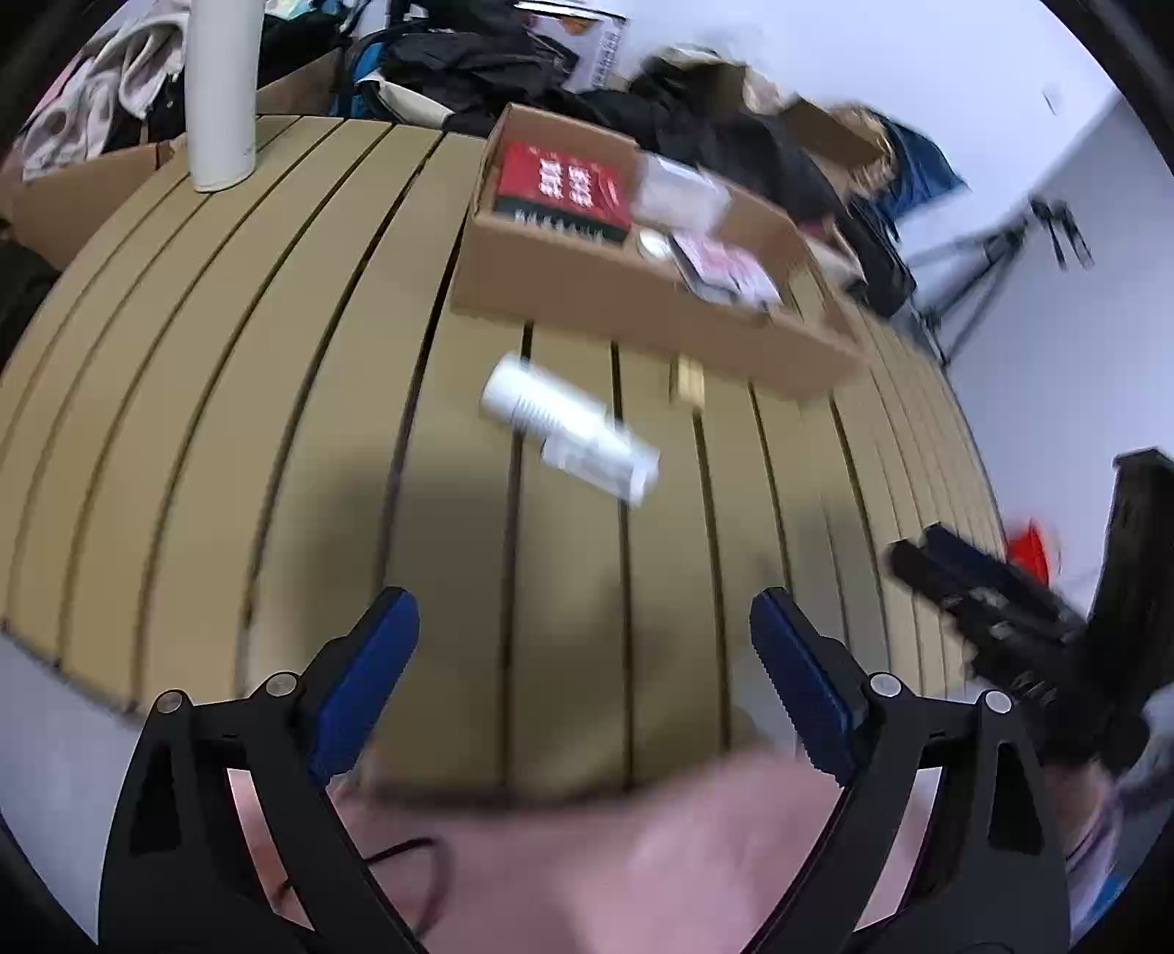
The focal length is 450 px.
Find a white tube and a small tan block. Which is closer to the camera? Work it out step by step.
White tube: at (568, 428), depth ≈ 21.6 cm
Small tan block: at (687, 378), depth ≈ 28.4 cm
Compare the depths: 21.6 < 28.4
Closer to the camera: white tube
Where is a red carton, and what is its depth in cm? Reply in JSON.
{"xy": [560, 191], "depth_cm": 29.6}
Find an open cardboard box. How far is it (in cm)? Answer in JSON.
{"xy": [646, 322], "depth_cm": 26.5}
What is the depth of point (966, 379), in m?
1.677
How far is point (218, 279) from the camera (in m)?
0.197
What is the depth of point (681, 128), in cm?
56.0
